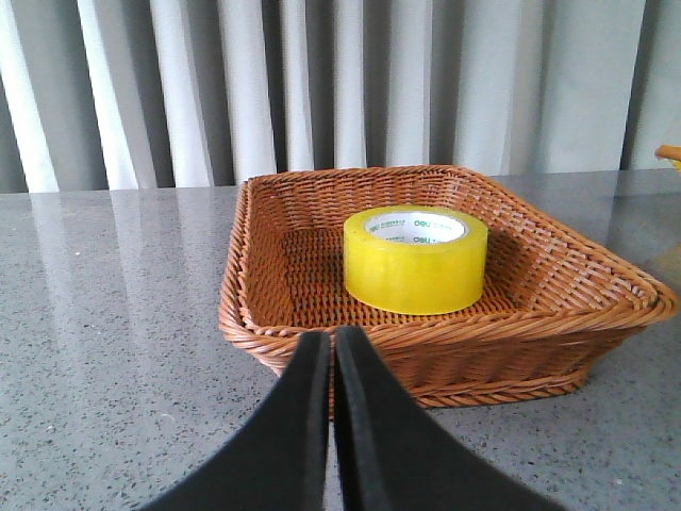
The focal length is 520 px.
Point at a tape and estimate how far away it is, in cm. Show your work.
Pixel: (412, 258)
Endpoints: (344, 260), (484, 260)
Apparent size = 484 - 344 = 140 px
Real size: about 10.4 cm
Depth = focal length * real size / apparent size = 520 * 10.4 / 140 = 38.6 cm
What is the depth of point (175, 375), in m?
0.328
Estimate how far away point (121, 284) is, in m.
0.453
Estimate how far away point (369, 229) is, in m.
0.422
